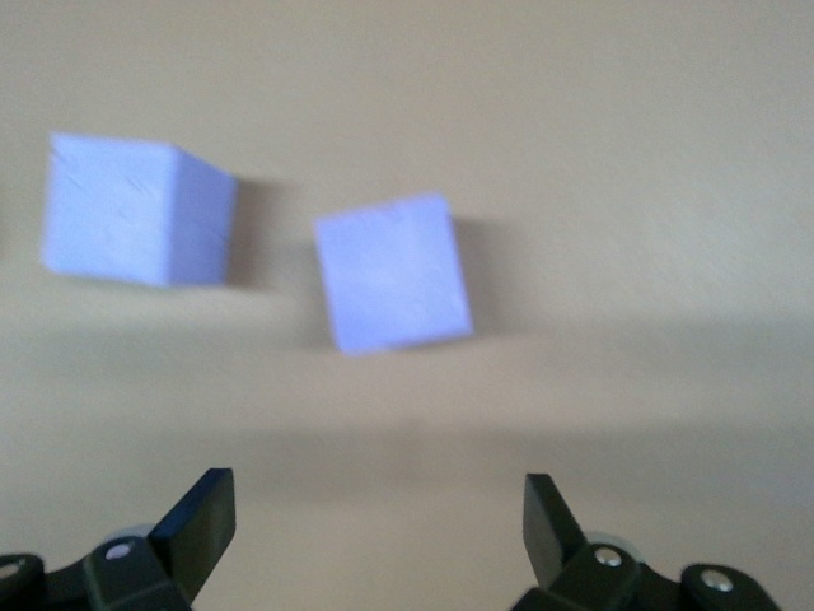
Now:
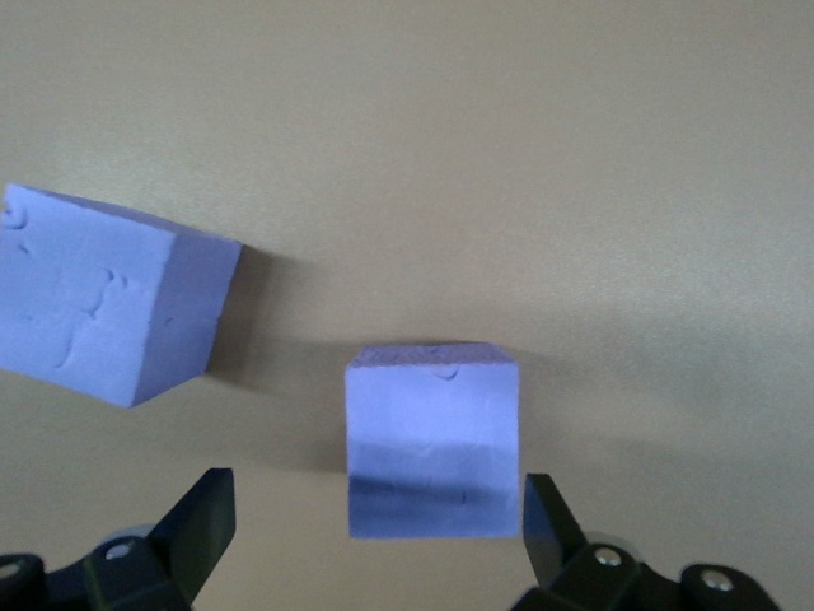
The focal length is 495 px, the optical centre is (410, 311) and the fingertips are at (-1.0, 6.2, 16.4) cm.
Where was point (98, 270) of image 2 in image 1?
[126, 186]
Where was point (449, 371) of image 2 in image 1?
[396, 213]
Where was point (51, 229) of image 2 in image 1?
[88, 162]
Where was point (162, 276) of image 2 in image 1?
[175, 185]
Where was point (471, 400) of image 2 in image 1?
[416, 232]
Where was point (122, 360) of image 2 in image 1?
[151, 247]
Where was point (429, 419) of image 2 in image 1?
[386, 252]
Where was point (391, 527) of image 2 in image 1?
[372, 336]
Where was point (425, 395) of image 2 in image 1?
[381, 236]
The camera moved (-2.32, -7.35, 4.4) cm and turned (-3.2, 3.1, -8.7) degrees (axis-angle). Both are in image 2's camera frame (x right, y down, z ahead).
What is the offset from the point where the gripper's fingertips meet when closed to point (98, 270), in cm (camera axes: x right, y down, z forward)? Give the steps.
Match in image 1: (126, 186)
Lens distortion: small
Corrected for the turn = (126, 186) rotated by (3.2, -3.1, 8.7) degrees = (109, 105)
Shift in y = 105 − 270 = -165 px
Pixels from centre = 105 − 311 = -206 px
Depth = (focal length × move down − pixels from centre × move ahead) / shift = (495 × (-7.35) − (-206) × 4.4) / (-165) = (-3638.25 − (-906.4)) / (-165) = -2731.85 / (-165) = 16.6 cm
Right of the camera = (x − centre x) × depth / focal length = (98 − 410) × 16.6 / 495 = -10.5 cm
Down from the camera = (y − centre y) × depth / focal length = (270 − 311) × 16.6 / 495 = -1.4 cm
Offset = (right, down, depth) − fingertips = (-10.5, -1.4, 16.6) − (-1.0, 6.2, 16.4) = (-9.5, -7.6, 0.2) cm
Between the fingers? no
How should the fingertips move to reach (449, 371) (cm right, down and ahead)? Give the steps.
Match in image 1: (396, 213)
Lens distortion: small
Corrected for the turn = (396, 213) rotated by (3.2, -3.1, 8.7) degrees = (386, 181)
Shift in y = 181 − 371 = -190 px
Pixels from centre = 181 − 311 = -130 px
Depth = (focal length × move down − pixels from centre × move ahead) / shift = (495 × (-7.35) − (-130) × 4.4) / (-190) = (-3638.25 − (-572)) / (-190) = -3066.25 / (-190) = 16.1 cm
Right of the camera = (x − centre x) × depth / focal length = (449 − 410) × 16.1 / 495 = 1.3 cm
Down from the camera = (y − centre y) × depth / focal length = (371 − 311) × 16.1 / 495 = 2.0 cm
Offset = (right, down, depth) − fingertips = (1.3, 2.0, 16.1) − (-1.0, 6.2, 16.4) = (2.3, -4.2, -0.3) cm
Between the fingers? no
